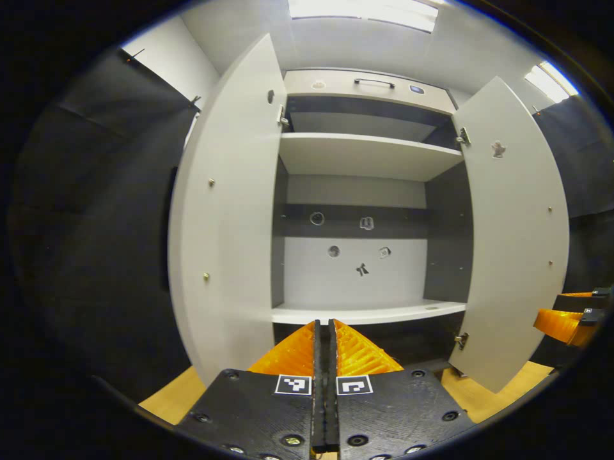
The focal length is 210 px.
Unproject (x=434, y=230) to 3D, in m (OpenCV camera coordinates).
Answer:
(0.412, 0.002, 0.571)

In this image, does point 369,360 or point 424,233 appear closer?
point 369,360

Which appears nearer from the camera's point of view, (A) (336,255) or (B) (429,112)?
(B) (429,112)

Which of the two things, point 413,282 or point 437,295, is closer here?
point 437,295

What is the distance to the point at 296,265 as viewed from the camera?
2.122 ft

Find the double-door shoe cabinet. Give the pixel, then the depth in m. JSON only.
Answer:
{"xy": [363, 191], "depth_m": 0.653}

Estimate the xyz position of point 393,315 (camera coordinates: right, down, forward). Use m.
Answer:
(0.170, 0.198, 0.355)

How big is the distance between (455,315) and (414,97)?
660 millimetres

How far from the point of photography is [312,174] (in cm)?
64.9

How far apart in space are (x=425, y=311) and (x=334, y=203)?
0.453 meters

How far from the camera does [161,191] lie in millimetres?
663

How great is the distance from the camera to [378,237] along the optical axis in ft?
2.110

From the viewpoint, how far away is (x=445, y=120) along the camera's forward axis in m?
0.398

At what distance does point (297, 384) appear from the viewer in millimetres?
60

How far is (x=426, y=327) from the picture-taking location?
1.673 feet

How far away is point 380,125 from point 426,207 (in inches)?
14.03

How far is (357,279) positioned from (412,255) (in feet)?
0.709

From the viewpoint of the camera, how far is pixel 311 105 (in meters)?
0.431
